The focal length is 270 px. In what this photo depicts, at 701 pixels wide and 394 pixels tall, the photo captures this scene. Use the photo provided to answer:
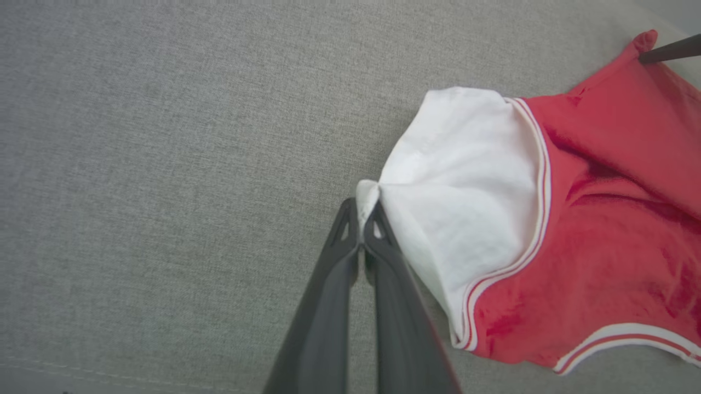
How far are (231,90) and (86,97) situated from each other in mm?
77

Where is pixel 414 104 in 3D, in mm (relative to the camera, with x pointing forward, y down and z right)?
(177, -55, 42)

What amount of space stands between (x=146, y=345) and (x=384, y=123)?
176 mm

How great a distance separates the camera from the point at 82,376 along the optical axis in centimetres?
11.9

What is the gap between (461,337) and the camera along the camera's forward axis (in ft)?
0.467

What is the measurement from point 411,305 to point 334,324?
0.019 m

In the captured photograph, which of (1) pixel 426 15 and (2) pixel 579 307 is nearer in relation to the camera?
(2) pixel 579 307

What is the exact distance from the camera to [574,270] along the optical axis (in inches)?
6.53

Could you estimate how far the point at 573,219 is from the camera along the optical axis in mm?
179

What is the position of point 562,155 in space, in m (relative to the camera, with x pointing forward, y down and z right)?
(0.169, -0.021, 0.137)

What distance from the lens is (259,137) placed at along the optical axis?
153 millimetres

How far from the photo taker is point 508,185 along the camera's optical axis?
138mm

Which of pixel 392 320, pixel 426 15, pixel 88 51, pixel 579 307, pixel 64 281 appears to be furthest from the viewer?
pixel 426 15

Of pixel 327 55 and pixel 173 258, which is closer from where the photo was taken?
pixel 173 258

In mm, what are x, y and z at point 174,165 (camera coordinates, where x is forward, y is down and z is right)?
(142, -12, -94)

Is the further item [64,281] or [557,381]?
[557,381]

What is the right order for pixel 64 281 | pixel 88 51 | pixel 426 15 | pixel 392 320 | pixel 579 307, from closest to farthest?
pixel 392 320 → pixel 64 281 → pixel 88 51 → pixel 579 307 → pixel 426 15

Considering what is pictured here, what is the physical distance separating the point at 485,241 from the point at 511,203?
0.026m

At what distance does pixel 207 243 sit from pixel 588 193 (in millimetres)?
244

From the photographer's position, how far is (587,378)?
0.173m

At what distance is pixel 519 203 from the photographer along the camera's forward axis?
139mm

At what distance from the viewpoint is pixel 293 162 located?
0.154m

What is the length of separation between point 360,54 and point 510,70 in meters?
0.119
